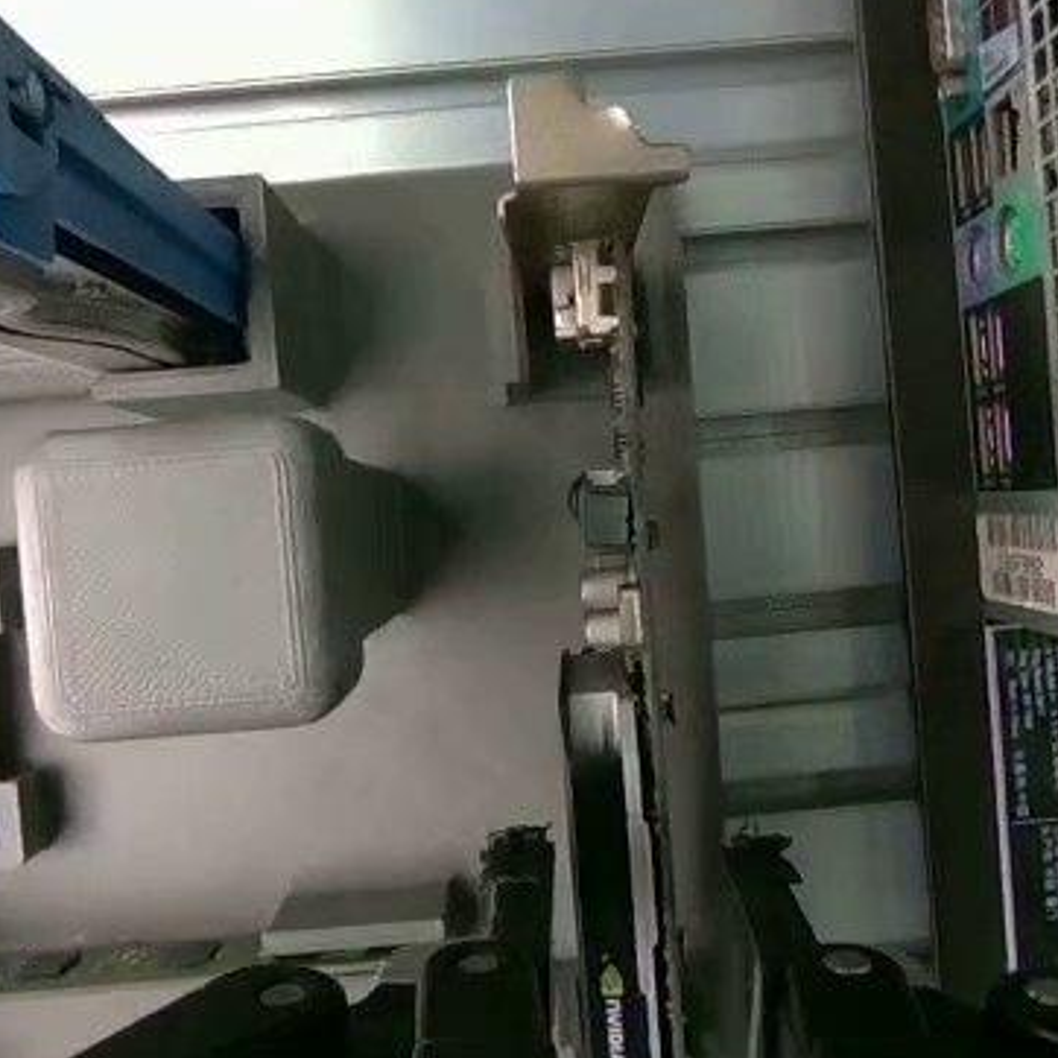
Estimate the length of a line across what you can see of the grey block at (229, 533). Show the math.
Actual size ≈ 2.9 cm
Edge pixels: (220, 419), (245, 731)
Size in the image = sqrt((245 - 220)^2 + (731 - 419)^2) = 313 px
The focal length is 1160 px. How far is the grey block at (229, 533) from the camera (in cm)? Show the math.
Distance = focal length * actual size / size in the image = 1160 * 2.9 / 313 = 10.7 cm
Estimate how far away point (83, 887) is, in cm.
24.3
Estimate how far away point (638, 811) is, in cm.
17.0
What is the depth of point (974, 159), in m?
0.219
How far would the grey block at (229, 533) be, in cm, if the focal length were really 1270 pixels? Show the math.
Distance = focal length * actual size / size in the image = 1270 * 2.9 / 313 = 11.8 cm
